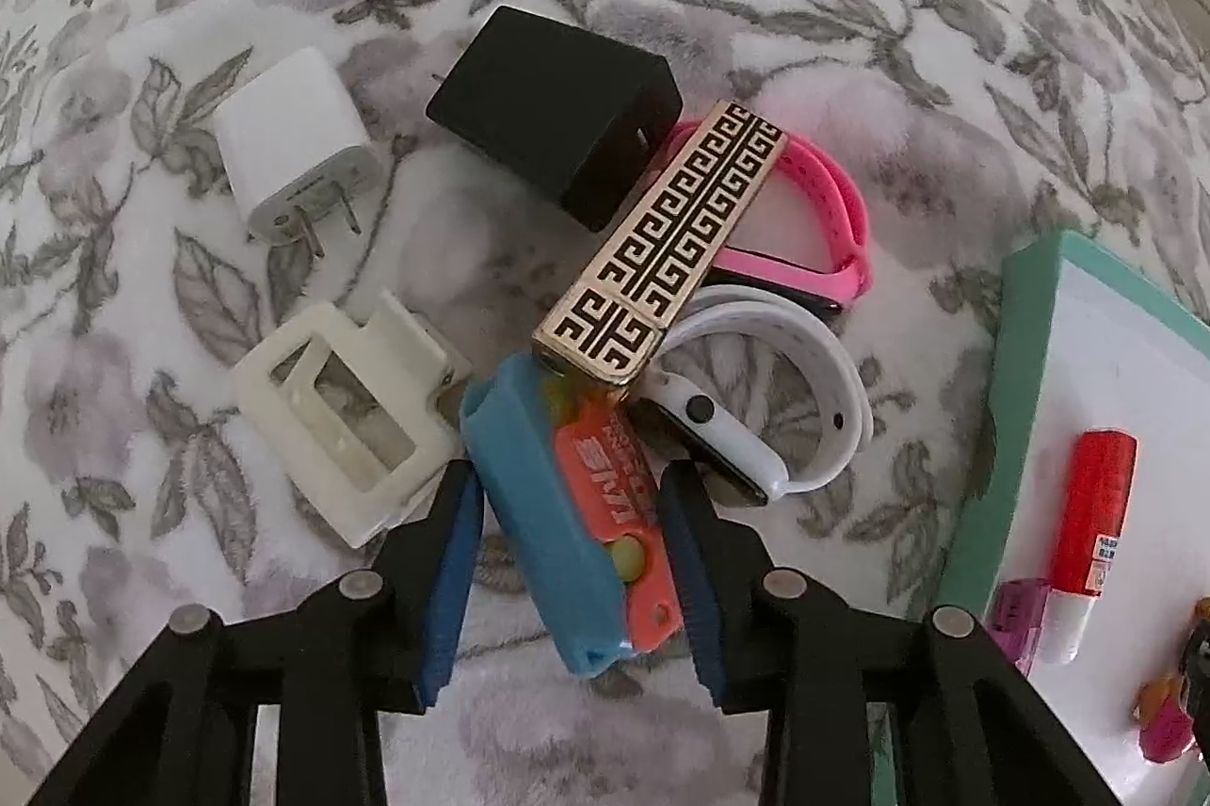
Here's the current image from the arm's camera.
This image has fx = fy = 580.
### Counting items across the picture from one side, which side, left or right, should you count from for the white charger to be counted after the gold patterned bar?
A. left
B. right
B

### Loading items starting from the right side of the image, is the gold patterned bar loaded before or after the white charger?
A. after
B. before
B

